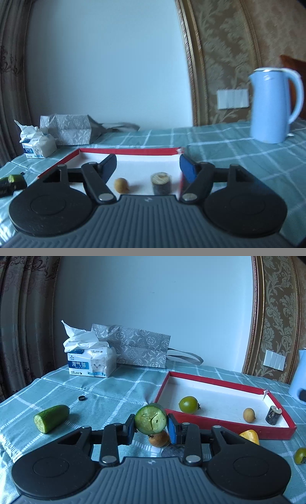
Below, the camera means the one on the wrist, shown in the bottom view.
camera range to the spot at pixel (210, 413): 27.3 cm
the worktop at (114, 389) distance from lens: 32.9 cm
the spot at pixel (72, 342)-the green tomato at (188, 404) closer to camera: the green tomato at (188, 404)
